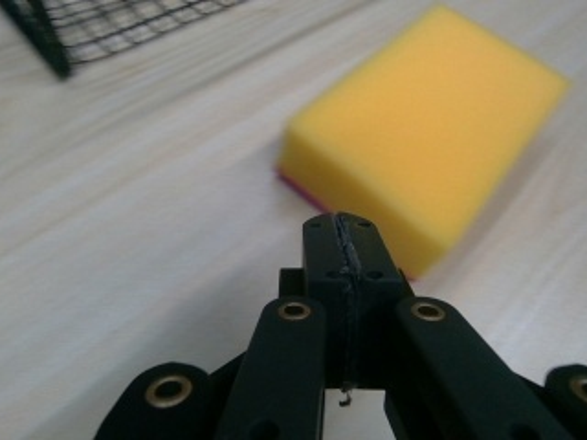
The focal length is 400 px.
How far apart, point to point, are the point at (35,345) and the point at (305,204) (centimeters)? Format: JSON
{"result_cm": 10.2}

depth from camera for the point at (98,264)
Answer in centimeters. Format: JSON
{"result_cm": 13.7}

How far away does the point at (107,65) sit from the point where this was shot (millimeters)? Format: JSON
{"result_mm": 179}

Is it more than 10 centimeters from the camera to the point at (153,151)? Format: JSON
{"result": true}

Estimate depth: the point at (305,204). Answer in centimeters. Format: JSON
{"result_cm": 15.8}

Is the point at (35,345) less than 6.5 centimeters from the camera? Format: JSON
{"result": false}

